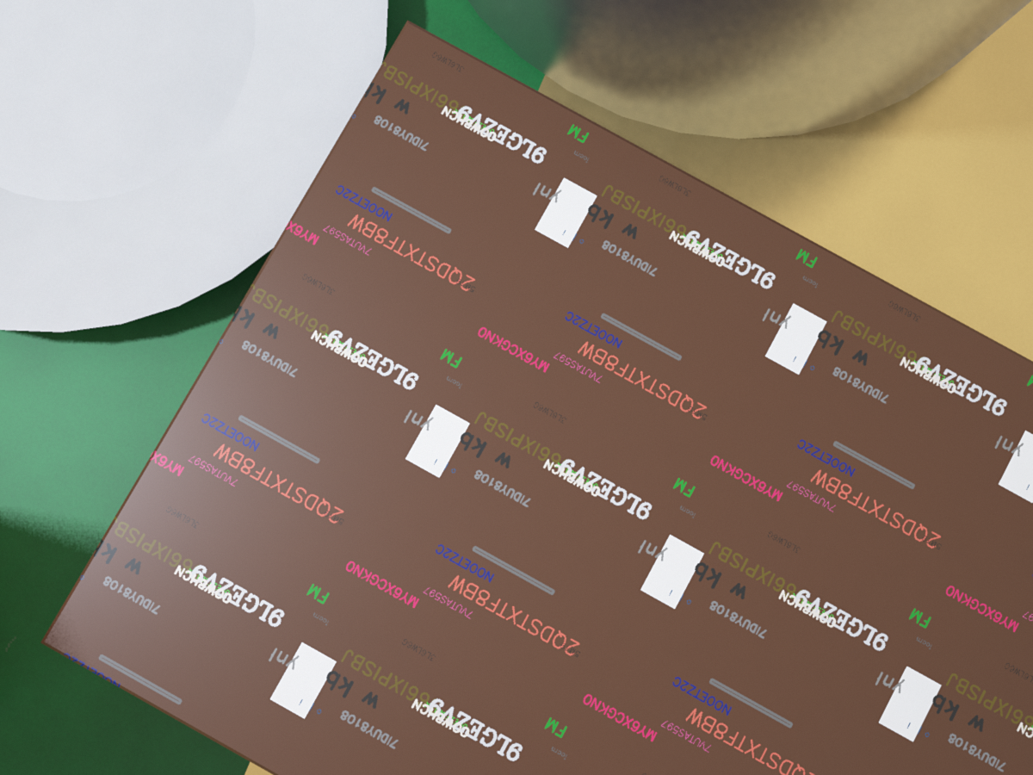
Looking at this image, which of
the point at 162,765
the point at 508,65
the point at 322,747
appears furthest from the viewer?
the point at 508,65

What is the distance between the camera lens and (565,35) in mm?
281

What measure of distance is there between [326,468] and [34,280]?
10.9cm

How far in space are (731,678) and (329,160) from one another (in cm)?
14.5

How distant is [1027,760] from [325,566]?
6.22 inches

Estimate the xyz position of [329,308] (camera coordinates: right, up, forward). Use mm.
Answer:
(-42, 17, 246)

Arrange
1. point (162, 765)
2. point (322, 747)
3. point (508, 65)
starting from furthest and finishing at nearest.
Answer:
point (508, 65) > point (162, 765) > point (322, 747)

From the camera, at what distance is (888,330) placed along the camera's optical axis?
0.25 m

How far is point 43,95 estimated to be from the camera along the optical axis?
308 millimetres

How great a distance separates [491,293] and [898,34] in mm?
106

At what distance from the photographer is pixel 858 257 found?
313 mm

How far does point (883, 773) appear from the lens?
240 mm

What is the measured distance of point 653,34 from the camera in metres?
0.26

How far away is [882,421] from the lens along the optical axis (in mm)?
247

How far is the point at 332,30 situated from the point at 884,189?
6.31 inches

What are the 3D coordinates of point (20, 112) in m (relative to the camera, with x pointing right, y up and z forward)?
(-0.138, 0.076, 0.308)

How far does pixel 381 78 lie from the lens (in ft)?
0.83

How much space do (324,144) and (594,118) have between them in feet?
0.25

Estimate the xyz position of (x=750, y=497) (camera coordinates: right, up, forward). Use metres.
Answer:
(0.052, -0.024, 0.245)

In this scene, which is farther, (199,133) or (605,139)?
(199,133)

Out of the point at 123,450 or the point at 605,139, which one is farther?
the point at 123,450

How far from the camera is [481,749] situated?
0.24 meters

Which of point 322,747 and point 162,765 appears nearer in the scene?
point 322,747
